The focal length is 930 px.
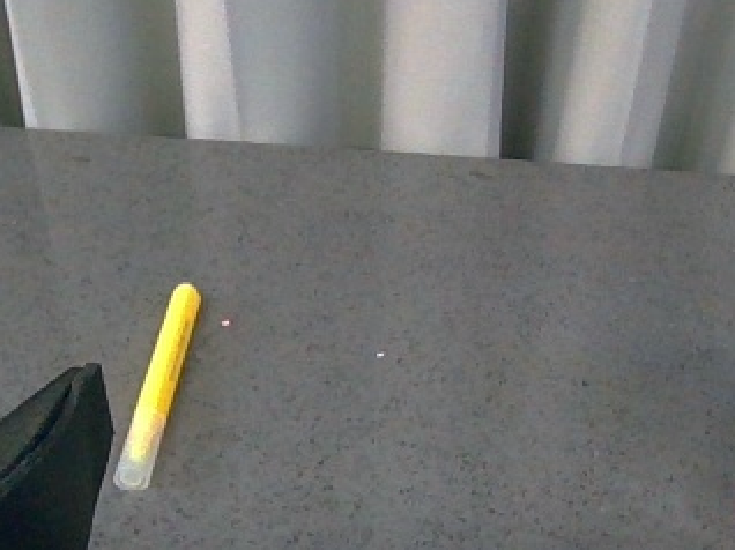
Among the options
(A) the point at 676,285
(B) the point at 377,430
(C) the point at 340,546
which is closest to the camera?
(C) the point at 340,546

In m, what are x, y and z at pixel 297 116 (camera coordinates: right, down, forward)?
(-0.052, -0.117, 0.674)

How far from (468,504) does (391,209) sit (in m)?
0.249

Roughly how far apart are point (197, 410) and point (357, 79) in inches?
12.34

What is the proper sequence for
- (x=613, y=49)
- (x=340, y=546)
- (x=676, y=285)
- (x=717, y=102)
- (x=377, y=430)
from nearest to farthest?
(x=340, y=546)
(x=377, y=430)
(x=676, y=285)
(x=613, y=49)
(x=717, y=102)

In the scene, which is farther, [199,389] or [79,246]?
[79,246]

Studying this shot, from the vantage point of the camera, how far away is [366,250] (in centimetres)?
56.8

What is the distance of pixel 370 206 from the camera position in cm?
61.3

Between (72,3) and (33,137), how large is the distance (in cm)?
10.8

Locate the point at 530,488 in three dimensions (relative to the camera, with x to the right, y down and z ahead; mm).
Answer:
(73, 95, 419)

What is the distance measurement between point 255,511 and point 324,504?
0.098 feet

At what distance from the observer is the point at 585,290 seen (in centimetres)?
54.1

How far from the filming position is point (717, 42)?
0.638 metres

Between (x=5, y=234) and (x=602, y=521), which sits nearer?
(x=602, y=521)

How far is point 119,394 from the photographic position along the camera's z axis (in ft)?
1.502

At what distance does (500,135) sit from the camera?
67.0 cm

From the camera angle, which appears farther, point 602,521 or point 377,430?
point 377,430

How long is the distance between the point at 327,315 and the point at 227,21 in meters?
0.225

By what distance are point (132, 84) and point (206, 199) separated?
0.455ft

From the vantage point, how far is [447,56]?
0.621 m

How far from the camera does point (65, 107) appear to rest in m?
0.674

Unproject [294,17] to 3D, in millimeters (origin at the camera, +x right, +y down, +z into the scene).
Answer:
(-50, -177, 625)

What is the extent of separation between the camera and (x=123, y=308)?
0.513 meters
